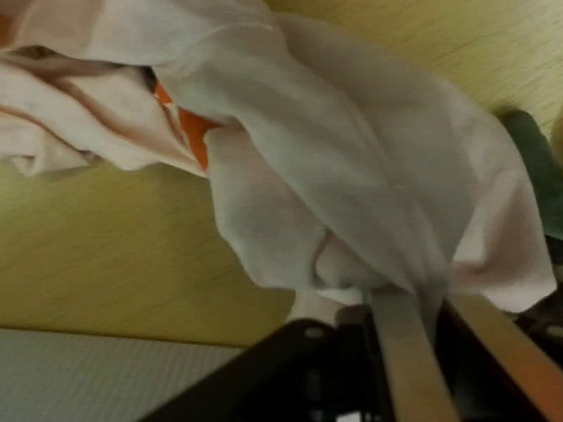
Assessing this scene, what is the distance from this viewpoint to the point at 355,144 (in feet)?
0.488

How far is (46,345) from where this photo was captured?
1.174 ft

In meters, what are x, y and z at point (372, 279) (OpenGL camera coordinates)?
(0.027, -0.020, -0.149)

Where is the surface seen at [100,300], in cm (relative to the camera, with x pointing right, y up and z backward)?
(-12.5, -6.2, -36.3)

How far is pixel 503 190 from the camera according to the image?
16.3 cm

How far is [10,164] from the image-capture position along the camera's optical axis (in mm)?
320

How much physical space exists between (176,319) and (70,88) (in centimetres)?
17.3

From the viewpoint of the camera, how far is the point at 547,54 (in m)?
0.283

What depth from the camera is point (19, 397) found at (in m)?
0.312

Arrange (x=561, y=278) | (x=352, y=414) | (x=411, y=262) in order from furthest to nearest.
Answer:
(x=561, y=278)
(x=411, y=262)
(x=352, y=414)

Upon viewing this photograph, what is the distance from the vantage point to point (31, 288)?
360 millimetres

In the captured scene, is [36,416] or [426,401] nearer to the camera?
[426,401]

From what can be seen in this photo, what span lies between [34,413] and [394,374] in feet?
0.913

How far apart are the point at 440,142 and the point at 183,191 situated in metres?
0.199

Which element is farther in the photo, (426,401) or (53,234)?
(53,234)

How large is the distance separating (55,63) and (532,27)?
0.834 feet

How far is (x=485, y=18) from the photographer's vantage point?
27.6 centimetres
